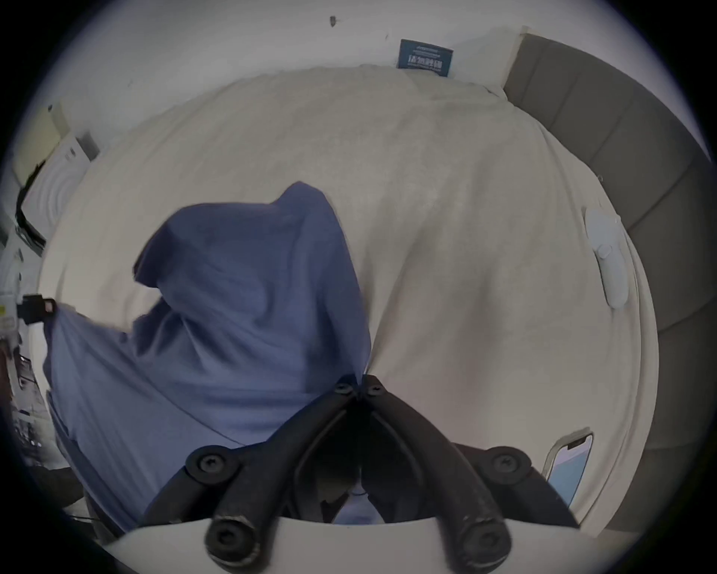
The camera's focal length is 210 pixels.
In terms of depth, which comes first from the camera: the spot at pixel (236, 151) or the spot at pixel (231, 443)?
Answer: spot at pixel (231, 443)
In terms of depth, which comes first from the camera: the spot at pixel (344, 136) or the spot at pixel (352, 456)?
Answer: spot at pixel (352, 456)
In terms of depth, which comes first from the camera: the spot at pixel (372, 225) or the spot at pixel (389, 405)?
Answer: spot at pixel (389, 405)
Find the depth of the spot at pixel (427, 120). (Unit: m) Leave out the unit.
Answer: 0.205
